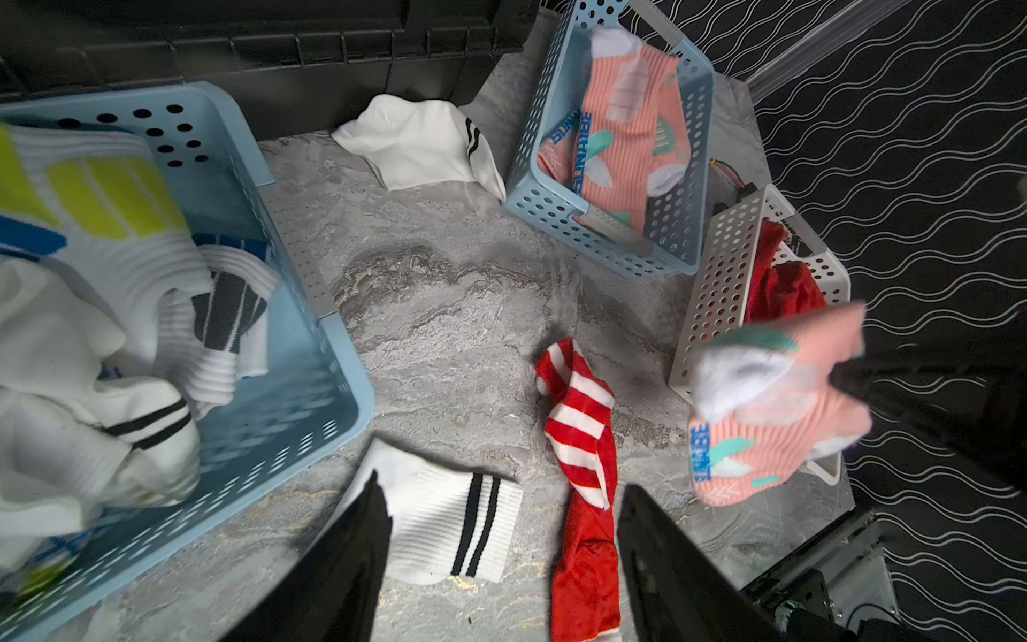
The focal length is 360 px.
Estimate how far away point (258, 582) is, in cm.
23.8
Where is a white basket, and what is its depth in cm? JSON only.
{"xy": [718, 299], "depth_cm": 43.2}
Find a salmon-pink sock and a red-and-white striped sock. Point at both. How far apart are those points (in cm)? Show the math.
Salmon-pink sock: pixel (633, 68), depth ≈ 37.1 cm
Red-and-white striped sock: pixel (586, 582), depth ≈ 32.9 cm
Difference across the image ≈ 47.1 cm
Depth difference = 37.1 - 32.9 = 4.2 cm
Distance = √(difference across the image² + depth difference²) = √(47.1² + 4.2²) = 47.3 cm
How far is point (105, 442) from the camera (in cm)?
18.5
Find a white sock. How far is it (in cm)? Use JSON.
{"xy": [451, 531], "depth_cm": 27.8}
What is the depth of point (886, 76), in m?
0.56
